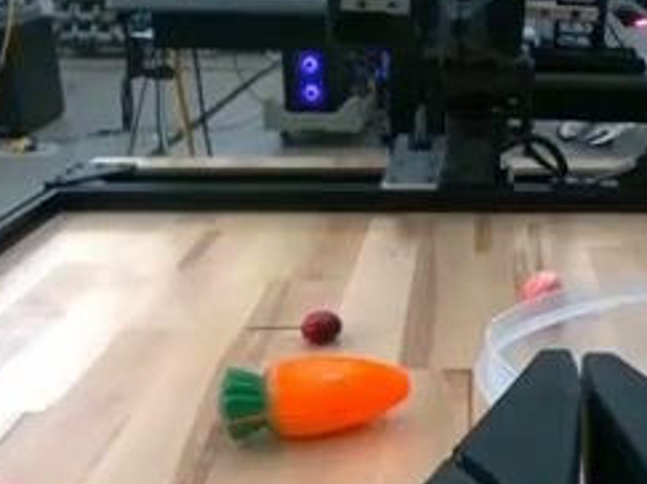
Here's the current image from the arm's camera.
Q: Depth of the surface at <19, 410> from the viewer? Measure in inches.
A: 20.1in.
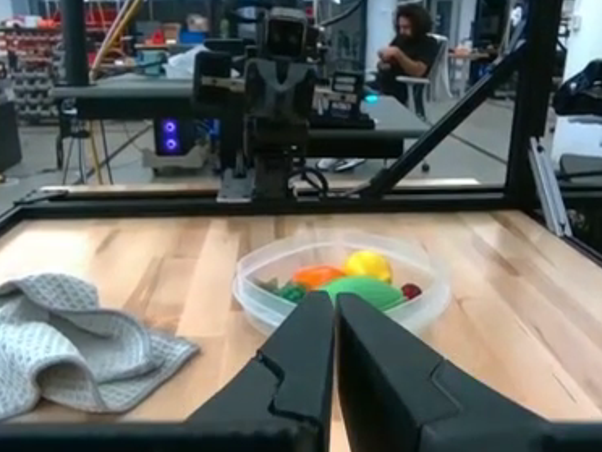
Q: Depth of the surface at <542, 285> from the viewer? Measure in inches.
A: 21.5in.
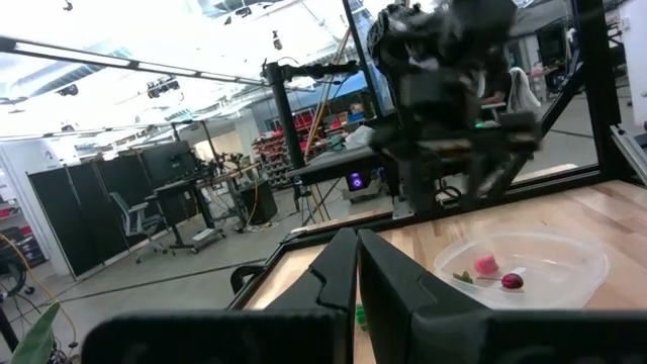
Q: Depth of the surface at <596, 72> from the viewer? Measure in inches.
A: 23.0in.
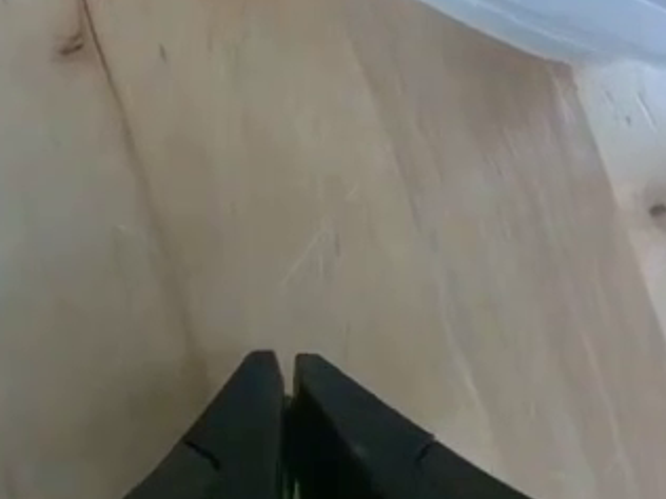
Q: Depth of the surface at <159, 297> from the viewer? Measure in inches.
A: 4.6in.
